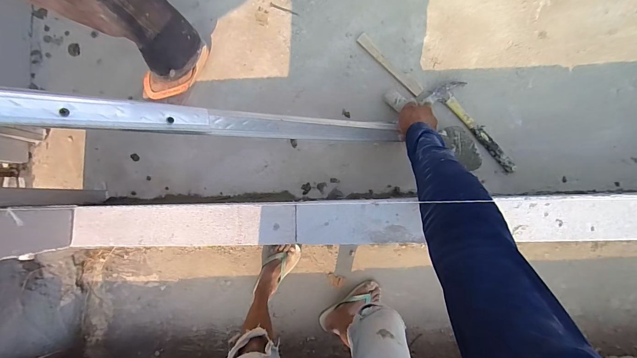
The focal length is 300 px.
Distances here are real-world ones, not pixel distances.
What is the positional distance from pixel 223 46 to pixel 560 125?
824 mm

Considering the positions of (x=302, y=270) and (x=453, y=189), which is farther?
(x=302, y=270)

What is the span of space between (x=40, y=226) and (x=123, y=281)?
3.074 ft

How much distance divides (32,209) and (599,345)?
65.41 inches

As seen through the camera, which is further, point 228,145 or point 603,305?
point 603,305

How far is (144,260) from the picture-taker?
127.0cm

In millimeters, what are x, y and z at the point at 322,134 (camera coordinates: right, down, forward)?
(7, -78, 534)

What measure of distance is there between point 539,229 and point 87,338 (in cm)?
163.4

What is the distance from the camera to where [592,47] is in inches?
26.84

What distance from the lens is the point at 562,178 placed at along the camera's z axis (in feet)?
2.247

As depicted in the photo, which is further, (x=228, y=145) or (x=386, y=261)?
(x=386, y=261)

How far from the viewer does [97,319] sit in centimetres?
126.6

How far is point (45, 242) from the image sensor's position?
50.9cm

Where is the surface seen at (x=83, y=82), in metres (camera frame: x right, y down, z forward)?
(-0.628, -0.259, 0.805)

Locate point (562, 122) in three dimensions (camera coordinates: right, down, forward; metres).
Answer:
(0.552, -0.127, 0.684)

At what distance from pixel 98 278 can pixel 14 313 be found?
276mm

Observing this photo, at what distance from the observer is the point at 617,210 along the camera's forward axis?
19.22 inches

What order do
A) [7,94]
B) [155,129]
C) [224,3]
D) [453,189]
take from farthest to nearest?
[224,3]
[453,189]
[155,129]
[7,94]

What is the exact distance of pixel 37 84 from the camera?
0.801 meters

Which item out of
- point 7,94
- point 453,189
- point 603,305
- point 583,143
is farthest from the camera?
point 603,305

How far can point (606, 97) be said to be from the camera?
0.672m

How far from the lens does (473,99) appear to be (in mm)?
711

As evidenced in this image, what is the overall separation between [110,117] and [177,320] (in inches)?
47.34
